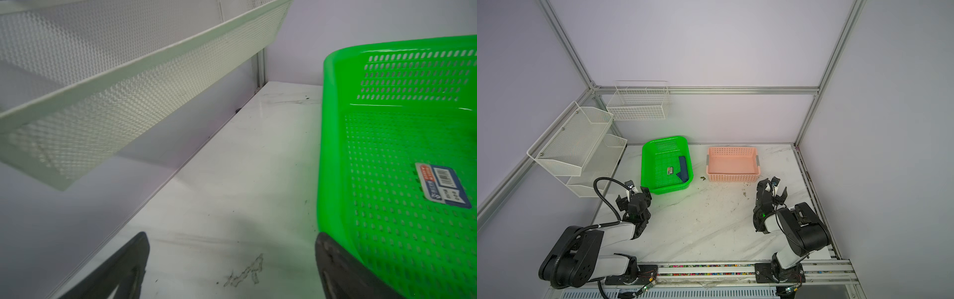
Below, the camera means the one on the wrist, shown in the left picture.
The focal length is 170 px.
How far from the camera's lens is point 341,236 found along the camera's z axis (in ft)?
0.31

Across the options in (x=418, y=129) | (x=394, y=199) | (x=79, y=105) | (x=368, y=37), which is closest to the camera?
(x=79, y=105)

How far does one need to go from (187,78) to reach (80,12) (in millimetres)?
138

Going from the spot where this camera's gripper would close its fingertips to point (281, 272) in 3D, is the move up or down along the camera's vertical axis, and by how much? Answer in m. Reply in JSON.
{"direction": "down", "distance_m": 0.069}

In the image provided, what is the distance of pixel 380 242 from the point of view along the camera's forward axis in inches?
6.64

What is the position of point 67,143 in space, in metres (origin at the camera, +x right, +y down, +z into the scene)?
(-0.091, -0.002, 0.092)

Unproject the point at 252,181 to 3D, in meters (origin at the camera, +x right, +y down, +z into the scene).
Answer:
(0.030, 0.050, 0.262)

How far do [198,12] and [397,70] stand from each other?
0.34 metres

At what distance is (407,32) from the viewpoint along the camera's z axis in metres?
0.31

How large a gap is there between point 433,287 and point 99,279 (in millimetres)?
239

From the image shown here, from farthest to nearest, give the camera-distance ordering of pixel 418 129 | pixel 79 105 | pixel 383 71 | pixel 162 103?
1. pixel 383 71
2. pixel 418 129
3. pixel 162 103
4. pixel 79 105

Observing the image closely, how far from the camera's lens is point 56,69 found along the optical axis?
162 millimetres

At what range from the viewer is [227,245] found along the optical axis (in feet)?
0.66

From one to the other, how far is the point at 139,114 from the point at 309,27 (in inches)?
17.41

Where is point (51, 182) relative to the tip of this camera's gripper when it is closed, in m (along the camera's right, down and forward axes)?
(-0.104, -0.032, 0.002)

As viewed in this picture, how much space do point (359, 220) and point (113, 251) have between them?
12.14 inches

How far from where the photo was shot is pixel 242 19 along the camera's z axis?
0.508 ft

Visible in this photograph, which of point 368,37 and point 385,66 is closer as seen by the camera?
point 385,66

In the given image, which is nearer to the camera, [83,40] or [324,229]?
[324,229]

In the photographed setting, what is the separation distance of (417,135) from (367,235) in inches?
7.42

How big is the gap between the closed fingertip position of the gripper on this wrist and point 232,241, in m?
0.12

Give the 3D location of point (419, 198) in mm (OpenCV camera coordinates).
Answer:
(212, 54, 191)

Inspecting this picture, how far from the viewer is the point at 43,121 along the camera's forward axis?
7.8cm

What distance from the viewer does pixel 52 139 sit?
0.09 m

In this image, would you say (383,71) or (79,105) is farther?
(383,71)

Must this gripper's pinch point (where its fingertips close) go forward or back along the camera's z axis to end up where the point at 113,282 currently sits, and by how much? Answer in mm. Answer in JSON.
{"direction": "back", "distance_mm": 26}

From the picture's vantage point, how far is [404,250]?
0.526 feet
